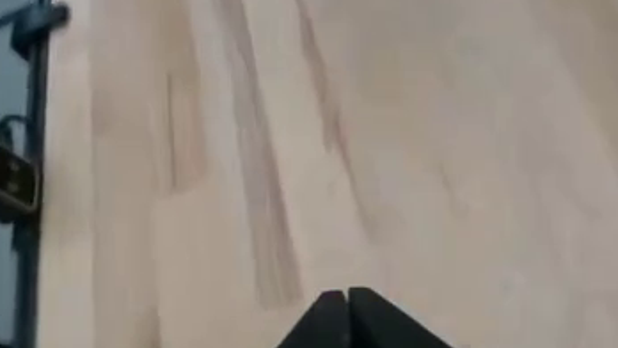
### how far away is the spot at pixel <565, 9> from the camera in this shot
Close to 381 mm.

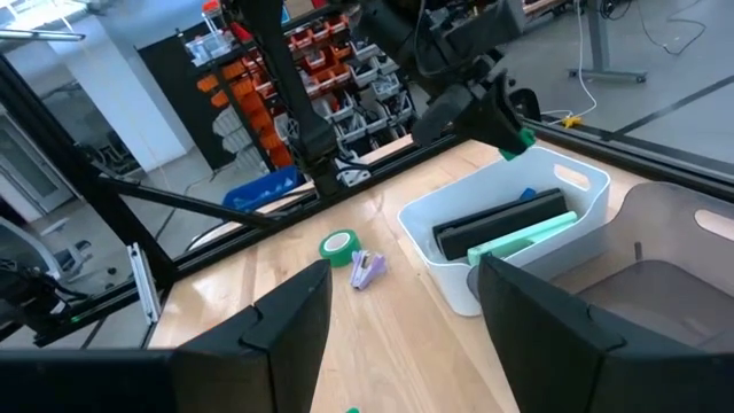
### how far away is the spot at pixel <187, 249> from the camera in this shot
Close to 790 mm.

